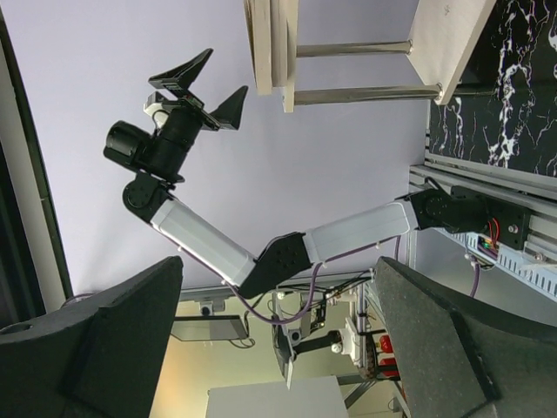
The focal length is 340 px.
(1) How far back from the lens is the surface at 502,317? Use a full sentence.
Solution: The surface at 502,317 has a depth from the camera of 3.1 inches.
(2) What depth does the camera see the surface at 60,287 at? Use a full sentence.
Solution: Relative to the camera, the surface at 60,287 sits at a depth of 98.4 inches.
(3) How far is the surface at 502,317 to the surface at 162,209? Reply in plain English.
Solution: Straight-line distance, the surface at 502,317 to the surface at 162,209: 20.0 inches.
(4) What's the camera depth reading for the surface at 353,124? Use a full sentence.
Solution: The camera is separated from the surface at 353,124 by 33.6 inches.
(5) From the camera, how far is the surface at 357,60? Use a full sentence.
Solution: Judging by eye, the surface at 357,60 is 31.9 inches from the camera.
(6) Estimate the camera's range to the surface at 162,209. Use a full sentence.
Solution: The camera sees the surface at 162,209 at a depth of 20.7 inches.
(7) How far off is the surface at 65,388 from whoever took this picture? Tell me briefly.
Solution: The depth at the surface at 65,388 is 2.6 inches.
